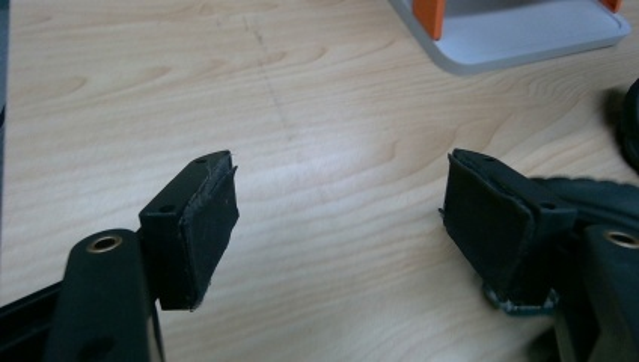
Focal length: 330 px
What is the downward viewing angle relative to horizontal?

60°

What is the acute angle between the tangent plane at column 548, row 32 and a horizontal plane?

1°

